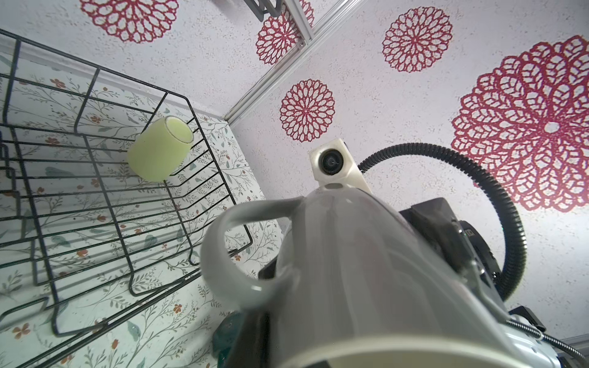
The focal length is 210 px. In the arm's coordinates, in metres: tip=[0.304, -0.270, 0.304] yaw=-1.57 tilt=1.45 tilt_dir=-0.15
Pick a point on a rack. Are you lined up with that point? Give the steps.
Rack: pixel (95, 207)
Going straight down, the gripper lands: below the picture
Error right in the picture ≈ -0.081 m
Error up in the picture ≈ 0.193 m
Picture right, in the arm's axes = (cos(yaw), sin(yaw)) = (cos(-1.57), sin(-1.57)) = (0.001, -1.000)
Picture up, in the arm's axes = (-sin(yaw), cos(yaw)) = (1.000, 0.001)
Move = error right × picture right + error up × picture up = -0.081 × (0.001, -1.000) + 0.193 × (1.000, 0.001) = (0.193, 0.081) m
Target = tip + move = (0.304, -0.270) + (0.193, 0.081) = (0.497, -0.189) m
Distance to move = √(0.193² + 0.081²) = 0.209 m
Lined up (within 0.02 m)? 0.209 ≥ 0.02, so no
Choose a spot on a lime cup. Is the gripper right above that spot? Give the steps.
Lime cup: pixel (160, 146)
Going straight down, the gripper lands: below the picture
Error right in the picture ≈ -0.070 m
Error up in the picture ≈ 0.279 m
Picture right, in the arm's axes = (cos(yaw), sin(yaw)) = (cos(-1.57), sin(-1.57)) = (0.001, -1.000)
Picture up, in the arm's axes = (-sin(yaw), cos(yaw)) = (1.000, 0.001)
Move = error right × picture right + error up × picture up = -0.070 × (0.001, -1.000) + 0.279 × (1.000, 0.001) = (0.279, 0.070) m
Target = tip + move = (0.304, -0.270) + (0.279, 0.070) = (0.583, -0.200) m
Distance to move = √(0.279² + 0.070²) = 0.288 m
Lined up (within 0.02 m)? 0.288 ≥ 0.02, so no
